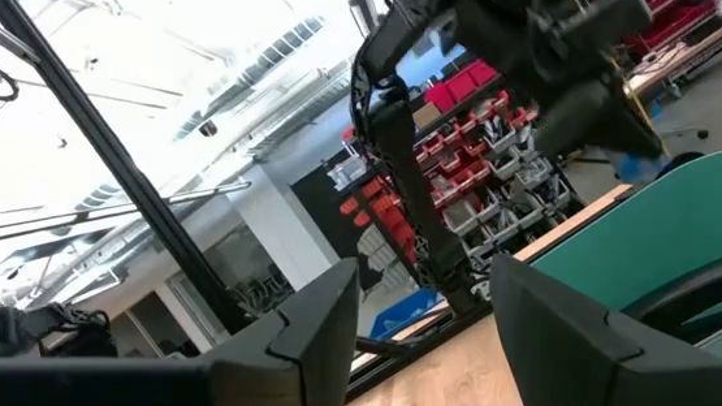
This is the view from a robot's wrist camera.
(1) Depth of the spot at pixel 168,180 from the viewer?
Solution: approximately 4.64 meters
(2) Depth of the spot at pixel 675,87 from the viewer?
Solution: approximately 3.73 meters
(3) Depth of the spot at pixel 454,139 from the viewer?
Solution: approximately 2.30 meters
